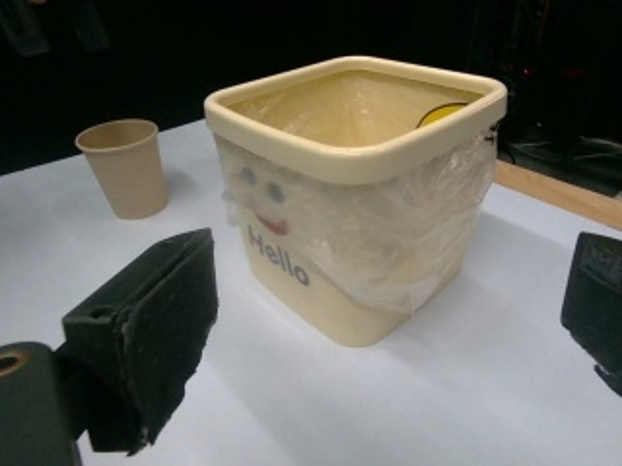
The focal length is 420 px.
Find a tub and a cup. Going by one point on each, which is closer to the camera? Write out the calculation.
Tub: at (354, 195), depth ≈ 21.2 cm
Cup: at (121, 167), depth ≈ 38.9 cm
Compare the depths: 21.2 < 38.9
Closer to the camera: tub
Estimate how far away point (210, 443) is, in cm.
23.8
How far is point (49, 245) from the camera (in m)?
0.394
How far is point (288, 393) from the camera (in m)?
0.264
